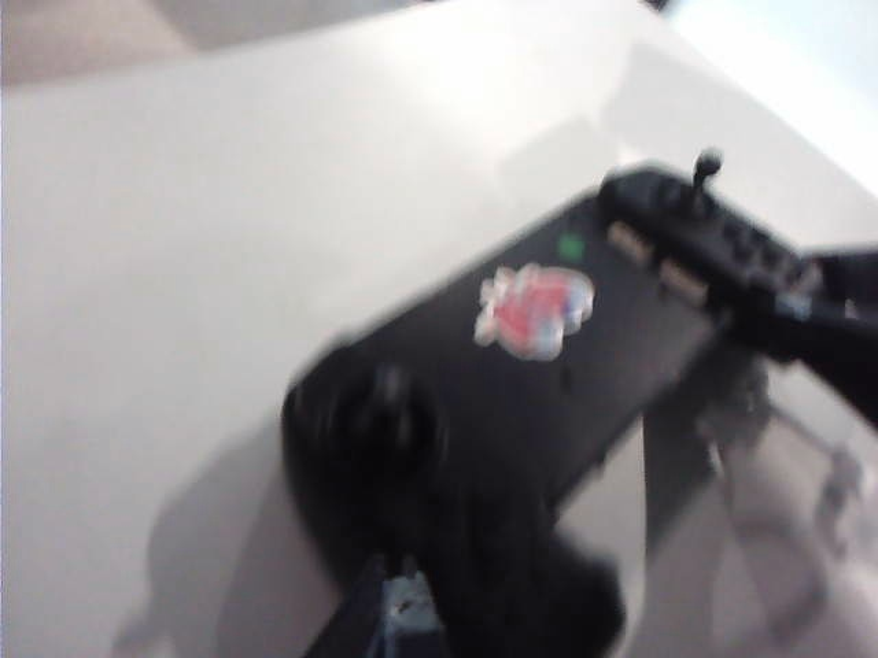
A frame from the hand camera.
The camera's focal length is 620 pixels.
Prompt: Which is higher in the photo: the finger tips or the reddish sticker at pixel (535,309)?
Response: The reddish sticker at pixel (535,309) is higher in the photo.

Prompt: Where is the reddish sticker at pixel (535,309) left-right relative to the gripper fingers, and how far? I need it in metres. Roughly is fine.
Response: Best guess: 0.04 metres to the right.

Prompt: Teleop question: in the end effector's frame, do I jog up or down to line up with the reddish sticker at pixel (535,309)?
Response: Go down.

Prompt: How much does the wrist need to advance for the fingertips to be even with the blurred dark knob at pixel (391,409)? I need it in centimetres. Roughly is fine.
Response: About 7 centimetres, forward only.

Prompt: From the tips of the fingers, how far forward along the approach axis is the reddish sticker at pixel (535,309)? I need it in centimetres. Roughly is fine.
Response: About 13 centimetres along the axis.

